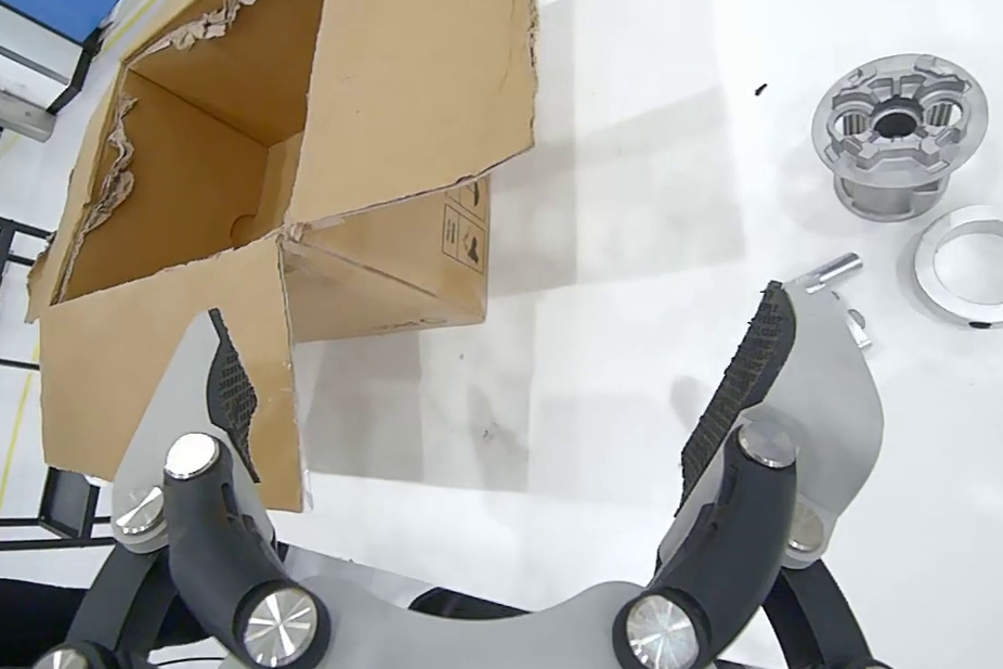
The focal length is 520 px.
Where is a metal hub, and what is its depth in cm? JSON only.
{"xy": [902, 140], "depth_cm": 18.9}
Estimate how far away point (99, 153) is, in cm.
43.0
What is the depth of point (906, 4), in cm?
25.2
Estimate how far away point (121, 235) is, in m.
0.43
